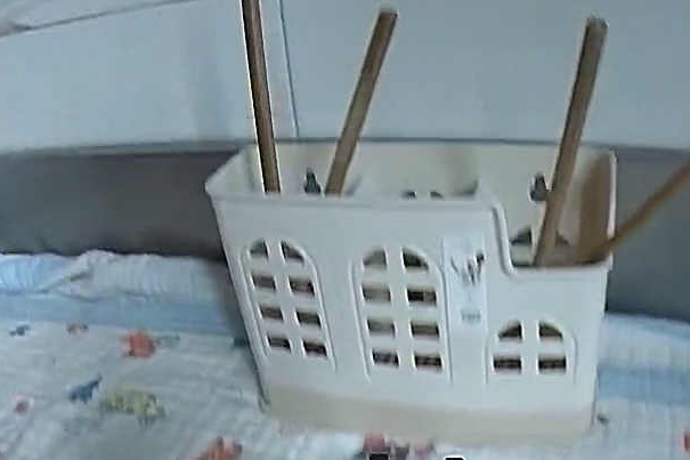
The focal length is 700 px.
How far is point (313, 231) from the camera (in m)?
0.32
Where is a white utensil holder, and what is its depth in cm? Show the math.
Pixel: (398, 311)
Edges: (237, 293), (605, 293)
Span in pixels = 605 - 237 = 368 px
True span: about 18.6 cm
Depth = focal length * true span / span in pixels = 700 * 18.6 / 368 = 35.4 cm
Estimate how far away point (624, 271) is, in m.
0.44
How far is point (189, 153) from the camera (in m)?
0.49
